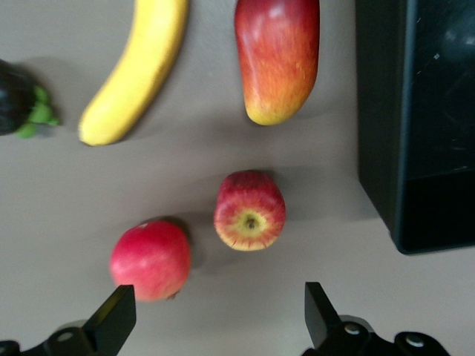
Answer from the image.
Which is nearer the fingertip pads, the apple at pixel (250, 210) or the pomegranate at pixel (151, 259)?
Answer: apple
